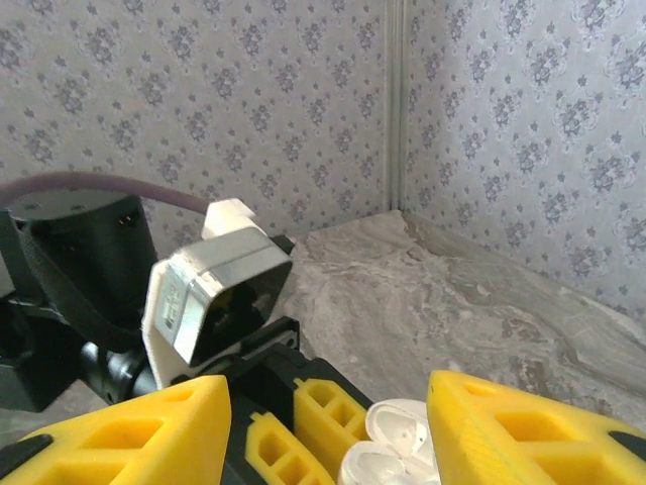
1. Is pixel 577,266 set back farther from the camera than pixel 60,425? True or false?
True.
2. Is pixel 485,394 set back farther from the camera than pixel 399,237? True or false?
False.
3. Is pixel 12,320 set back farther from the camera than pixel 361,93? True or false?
False.
